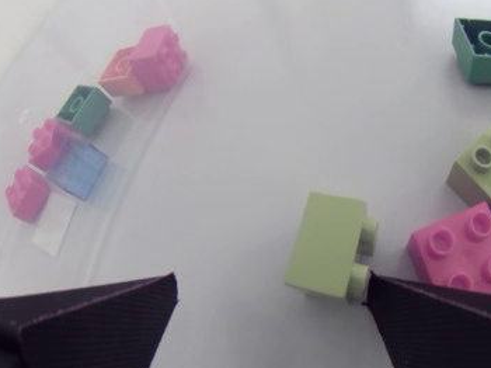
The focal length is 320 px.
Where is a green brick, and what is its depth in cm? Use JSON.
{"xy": [335, 233], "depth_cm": 9.3}
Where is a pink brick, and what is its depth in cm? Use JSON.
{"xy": [27, 191], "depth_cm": 17.7}
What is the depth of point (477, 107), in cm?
12.7
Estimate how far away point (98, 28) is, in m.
0.29
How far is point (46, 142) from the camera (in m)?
0.19
